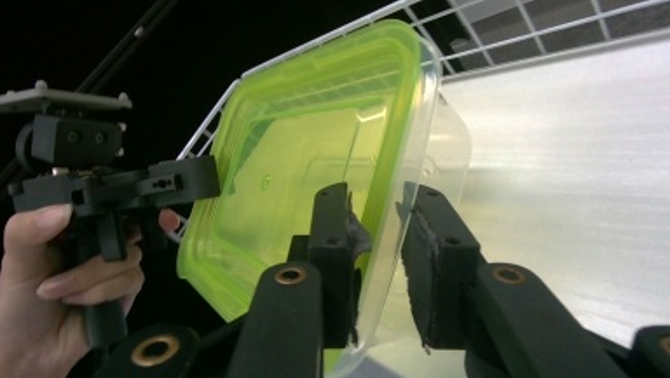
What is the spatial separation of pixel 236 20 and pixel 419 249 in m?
1.23

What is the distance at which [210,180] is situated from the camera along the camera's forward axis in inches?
8.32

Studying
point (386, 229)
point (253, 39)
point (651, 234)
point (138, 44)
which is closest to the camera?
point (386, 229)

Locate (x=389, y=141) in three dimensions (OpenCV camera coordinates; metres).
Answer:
(0.014, -0.012, 0.098)

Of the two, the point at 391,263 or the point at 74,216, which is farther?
the point at 74,216

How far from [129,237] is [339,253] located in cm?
21.3

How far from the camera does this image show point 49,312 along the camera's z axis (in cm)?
23.1

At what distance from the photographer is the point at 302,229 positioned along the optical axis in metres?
0.18

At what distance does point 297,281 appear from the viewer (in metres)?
0.07

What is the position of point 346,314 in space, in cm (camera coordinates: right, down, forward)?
(0.2, 2.5, 7.5)

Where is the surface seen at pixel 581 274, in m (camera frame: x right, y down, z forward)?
(0.186, 0.064, 0.278)

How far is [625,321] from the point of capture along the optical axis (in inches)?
9.59

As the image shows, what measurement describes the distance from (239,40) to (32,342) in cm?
109.2

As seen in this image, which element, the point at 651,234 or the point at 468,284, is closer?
the point at 468,284

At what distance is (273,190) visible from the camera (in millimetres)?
200

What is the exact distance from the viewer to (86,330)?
9.53 inches

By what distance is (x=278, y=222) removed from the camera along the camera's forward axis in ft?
0.64

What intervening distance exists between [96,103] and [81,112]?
0.01 m

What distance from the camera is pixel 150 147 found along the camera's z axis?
1089 millimetres

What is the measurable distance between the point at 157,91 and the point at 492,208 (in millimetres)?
999

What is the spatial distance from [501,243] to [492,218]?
26 mm

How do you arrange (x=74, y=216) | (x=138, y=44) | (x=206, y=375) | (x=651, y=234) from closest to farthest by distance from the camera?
(x=206, y=375), (x=74, y=216), (x=651, y=234), (x=138, y=44)

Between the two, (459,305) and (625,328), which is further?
(625,328)
